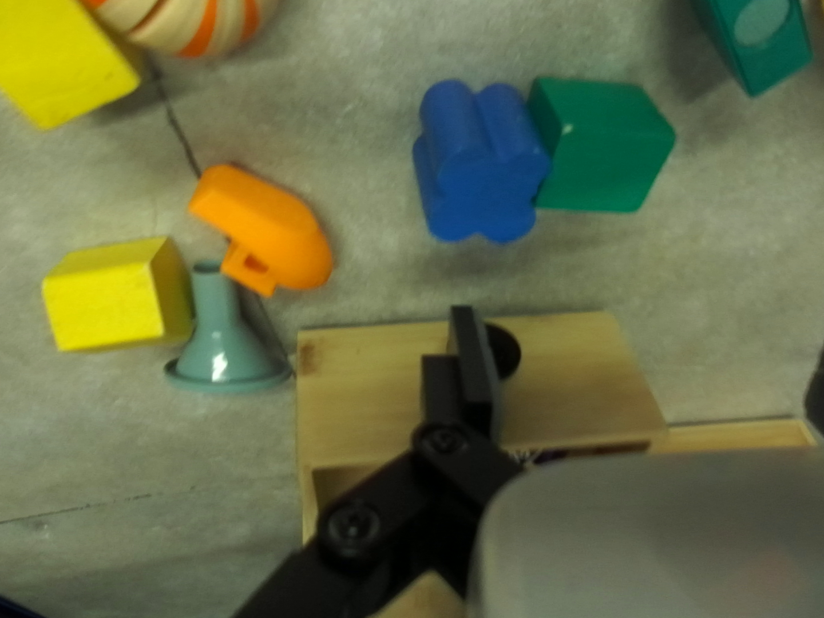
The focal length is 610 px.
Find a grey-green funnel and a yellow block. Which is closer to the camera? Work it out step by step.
Grey-green funnel: pixel (222, 343), depth ≈ 24.8 cm
Yellow block: pixel (119, 294), depth ≈ 21.8 cm
Depths: 21.8 < 24.8
Closer to the camera: yellow block
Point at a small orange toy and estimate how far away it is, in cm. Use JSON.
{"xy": [265, 230], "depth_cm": 21.1}
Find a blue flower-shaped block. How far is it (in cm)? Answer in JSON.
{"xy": [479, 160], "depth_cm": 18.3}
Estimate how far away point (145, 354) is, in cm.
29.3
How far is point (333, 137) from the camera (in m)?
0.217
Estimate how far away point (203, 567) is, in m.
0.494
